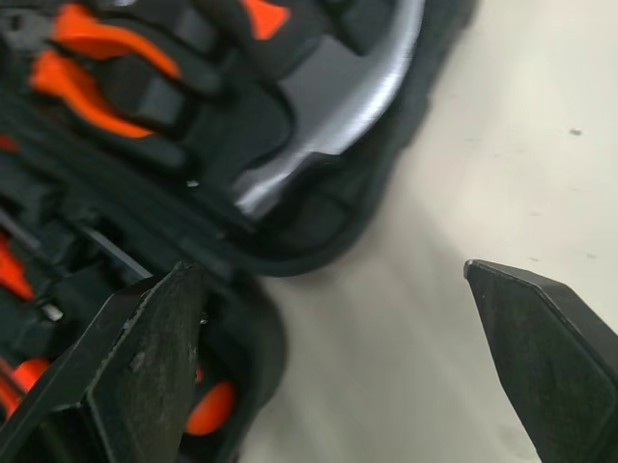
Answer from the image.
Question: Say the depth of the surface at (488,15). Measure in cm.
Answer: The depth is 13.0 centimetres.

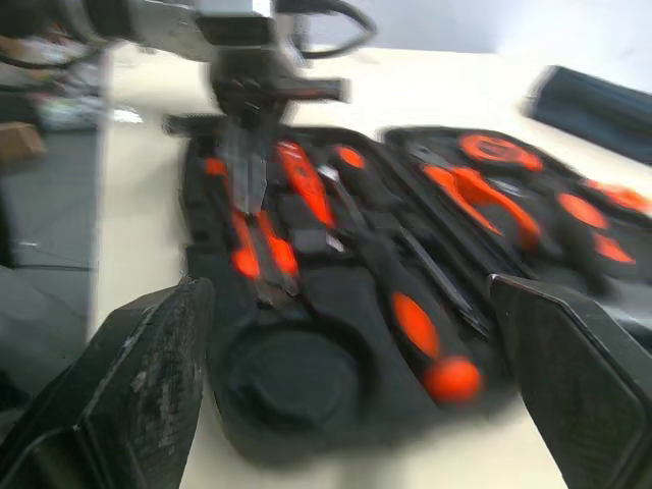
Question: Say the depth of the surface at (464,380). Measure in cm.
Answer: The depth is 15.2 centimetres.

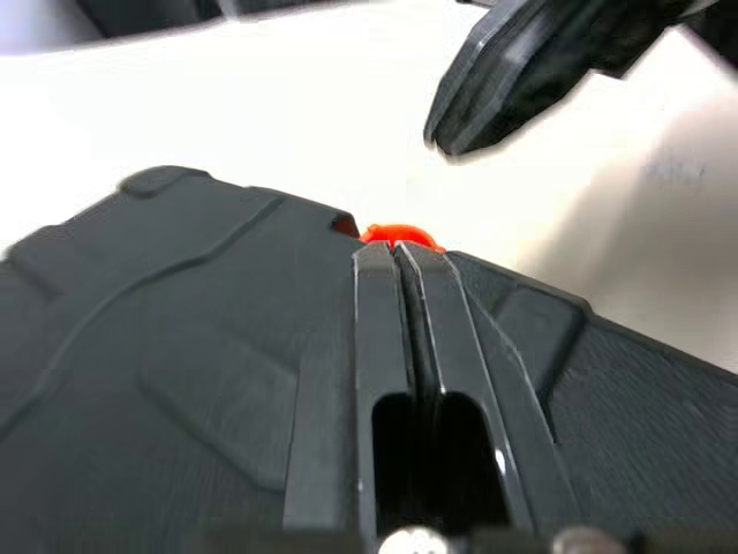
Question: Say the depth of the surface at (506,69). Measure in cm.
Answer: The depth is 12.3 centimetres.

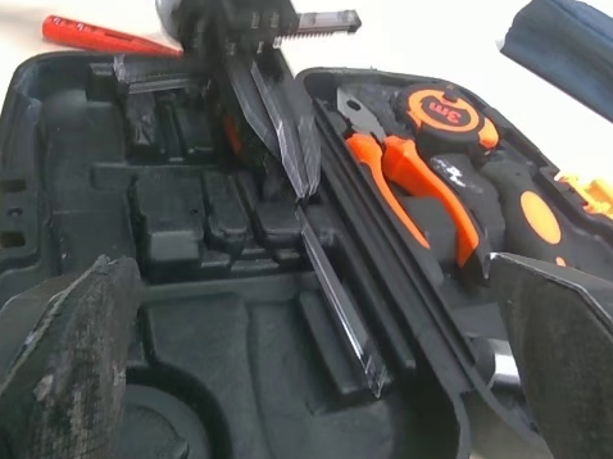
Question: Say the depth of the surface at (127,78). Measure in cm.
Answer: The depth is 26.2 centimetres.

